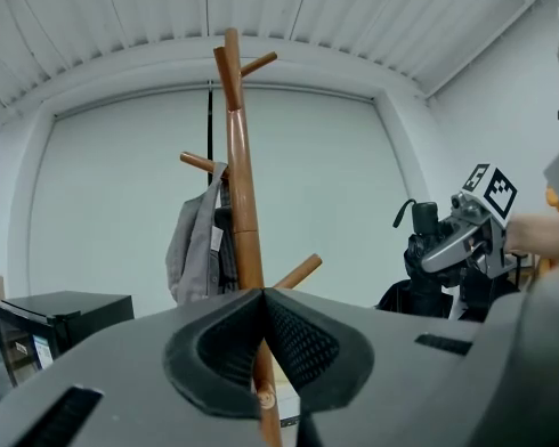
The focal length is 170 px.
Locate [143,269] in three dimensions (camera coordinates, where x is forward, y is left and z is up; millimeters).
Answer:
(868, 824, -305)

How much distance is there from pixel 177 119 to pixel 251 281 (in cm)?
139.3

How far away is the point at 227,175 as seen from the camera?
0.214 metres

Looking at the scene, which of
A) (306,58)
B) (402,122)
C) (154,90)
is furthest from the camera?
(402,122)

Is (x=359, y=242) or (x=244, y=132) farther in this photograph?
(x=359, y=242)

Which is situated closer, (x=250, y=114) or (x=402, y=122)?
(x=250, y=114)

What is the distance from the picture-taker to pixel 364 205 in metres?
1.263

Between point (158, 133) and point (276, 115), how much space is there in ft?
3.032

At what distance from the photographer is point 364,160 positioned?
1330 mm

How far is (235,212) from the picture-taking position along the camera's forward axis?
0.209 meters

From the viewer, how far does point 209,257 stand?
16.0 centimetres

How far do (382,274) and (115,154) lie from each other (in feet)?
7.229

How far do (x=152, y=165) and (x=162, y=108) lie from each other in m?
0.521

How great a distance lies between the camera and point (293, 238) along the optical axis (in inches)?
43.61

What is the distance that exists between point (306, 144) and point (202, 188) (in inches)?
32.47

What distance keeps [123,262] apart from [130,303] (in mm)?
489

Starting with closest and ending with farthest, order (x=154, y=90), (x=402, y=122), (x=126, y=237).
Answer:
1. (x=126, y=237)
2. (x=154, y=90)
3. (x=402, y=122)

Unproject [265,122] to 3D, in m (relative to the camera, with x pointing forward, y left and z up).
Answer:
(1.168, 0.100, 0.766)

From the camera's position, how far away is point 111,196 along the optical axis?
84.9 centimetres

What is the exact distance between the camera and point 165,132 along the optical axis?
99.3 cm

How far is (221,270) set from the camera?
0.218 meters

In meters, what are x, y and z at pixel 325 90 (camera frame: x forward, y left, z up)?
(1.337, -0.465, 1.246)

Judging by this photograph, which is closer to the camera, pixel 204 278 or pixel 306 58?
pixel 204 278
